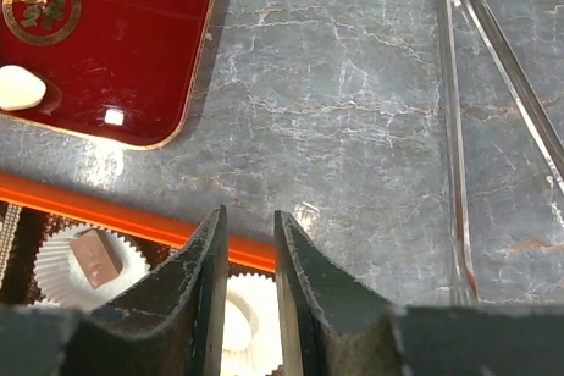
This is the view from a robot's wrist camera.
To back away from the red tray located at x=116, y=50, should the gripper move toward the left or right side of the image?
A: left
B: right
B: right
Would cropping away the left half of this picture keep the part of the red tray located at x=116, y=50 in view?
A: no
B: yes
A: no
